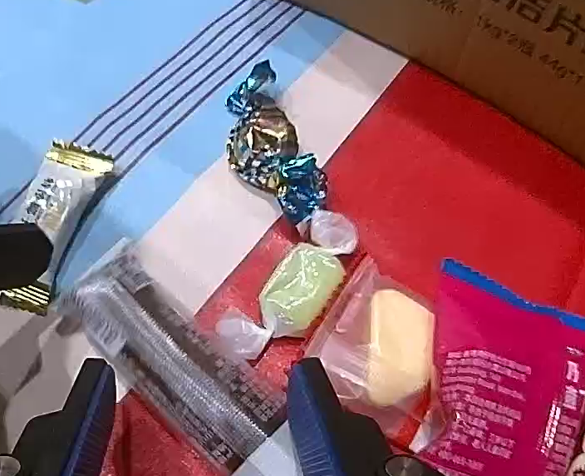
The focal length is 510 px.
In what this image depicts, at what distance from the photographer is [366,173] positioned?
174mm

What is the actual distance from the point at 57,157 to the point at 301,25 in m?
0.12

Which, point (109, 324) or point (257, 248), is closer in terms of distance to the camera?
point (109, 324)

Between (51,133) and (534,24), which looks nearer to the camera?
(534,24)

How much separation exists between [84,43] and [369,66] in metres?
0.12

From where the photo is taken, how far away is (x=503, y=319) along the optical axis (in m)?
0.13

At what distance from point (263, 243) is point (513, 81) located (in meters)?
0.11

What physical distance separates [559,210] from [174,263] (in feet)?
0.45

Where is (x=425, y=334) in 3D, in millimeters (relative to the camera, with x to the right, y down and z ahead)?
(38, 26, 138)

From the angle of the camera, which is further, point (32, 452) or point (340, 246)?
point (340, 246)

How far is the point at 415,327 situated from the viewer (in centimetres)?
13.9

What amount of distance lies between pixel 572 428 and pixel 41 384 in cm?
14.6

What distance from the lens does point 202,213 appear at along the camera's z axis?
0.16 m

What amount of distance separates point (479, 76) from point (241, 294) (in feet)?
0.40

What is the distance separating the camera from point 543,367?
11.7cm

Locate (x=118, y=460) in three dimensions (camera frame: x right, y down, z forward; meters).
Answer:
(-0.045, 0.061, 0.124)

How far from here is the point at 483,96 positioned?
19.2 cm

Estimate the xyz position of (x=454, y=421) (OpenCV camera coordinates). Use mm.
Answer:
(39, 42, 110)

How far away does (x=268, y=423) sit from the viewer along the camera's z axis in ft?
0.39

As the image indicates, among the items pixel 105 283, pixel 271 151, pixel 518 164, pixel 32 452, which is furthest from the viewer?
pixel 518 164

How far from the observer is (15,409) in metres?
0.13

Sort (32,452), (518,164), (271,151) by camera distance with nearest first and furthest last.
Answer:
1. (32,452)
2. (271,151)
3. (518,164)

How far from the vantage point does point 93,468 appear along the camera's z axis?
0.09 meters
